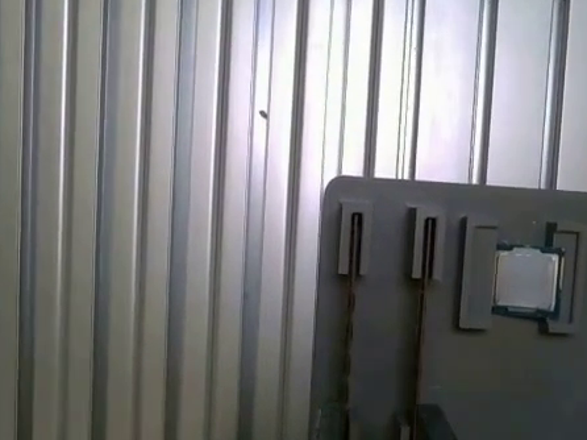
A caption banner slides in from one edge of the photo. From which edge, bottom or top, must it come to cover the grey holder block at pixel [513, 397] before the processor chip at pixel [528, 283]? bottom
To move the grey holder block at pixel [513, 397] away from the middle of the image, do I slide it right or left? right
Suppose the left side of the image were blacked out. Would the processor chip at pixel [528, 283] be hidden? no
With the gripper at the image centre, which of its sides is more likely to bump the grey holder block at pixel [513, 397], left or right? right
